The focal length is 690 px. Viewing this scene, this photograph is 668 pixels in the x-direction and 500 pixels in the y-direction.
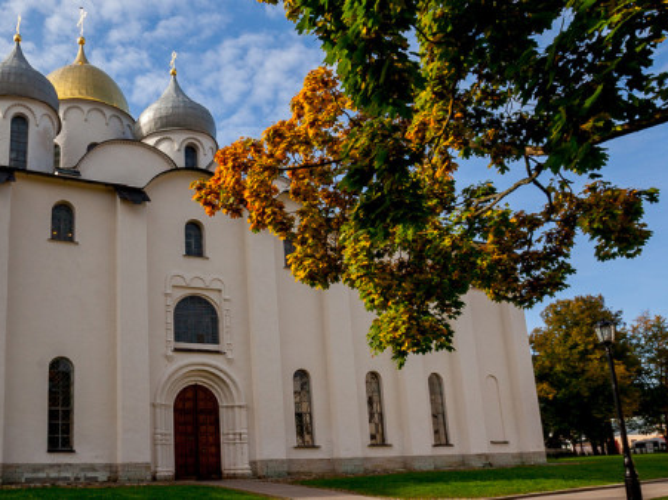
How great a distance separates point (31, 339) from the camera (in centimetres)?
1863

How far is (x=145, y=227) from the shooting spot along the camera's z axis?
69.3 ft

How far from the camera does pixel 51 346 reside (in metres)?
18.9

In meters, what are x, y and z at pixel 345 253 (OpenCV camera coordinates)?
(0.20, 0.06, 11.83)

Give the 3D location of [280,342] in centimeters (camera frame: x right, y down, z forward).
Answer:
(-176, 305, 2269)

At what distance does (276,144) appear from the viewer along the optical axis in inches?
440

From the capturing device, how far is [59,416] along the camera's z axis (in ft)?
60.9

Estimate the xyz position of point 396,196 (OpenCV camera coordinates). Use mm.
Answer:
(788, -688, 8849)

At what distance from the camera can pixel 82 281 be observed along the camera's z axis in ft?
65.3

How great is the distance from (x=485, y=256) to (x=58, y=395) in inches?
510

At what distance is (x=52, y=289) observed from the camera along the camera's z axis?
19383mm

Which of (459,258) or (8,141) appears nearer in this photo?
(459,258)

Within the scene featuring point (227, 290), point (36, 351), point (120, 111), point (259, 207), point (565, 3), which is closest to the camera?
point (565, 3)

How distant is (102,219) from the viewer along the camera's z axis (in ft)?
68.6

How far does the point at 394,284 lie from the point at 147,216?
12.0 metres

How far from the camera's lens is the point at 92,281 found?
20.1 m

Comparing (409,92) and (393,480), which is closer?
(409,92)

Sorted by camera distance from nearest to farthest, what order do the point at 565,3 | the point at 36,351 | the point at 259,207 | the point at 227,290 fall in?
the point at 565,3 → the point at 259,207 → the point at 36,351 → the point at 227,290

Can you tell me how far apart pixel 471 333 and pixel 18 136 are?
59.7ft

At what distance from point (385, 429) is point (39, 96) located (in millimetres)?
16954

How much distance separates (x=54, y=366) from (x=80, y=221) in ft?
14.6

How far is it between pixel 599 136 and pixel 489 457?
21.0 meters

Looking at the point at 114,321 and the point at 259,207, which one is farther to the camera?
the point at 114,321
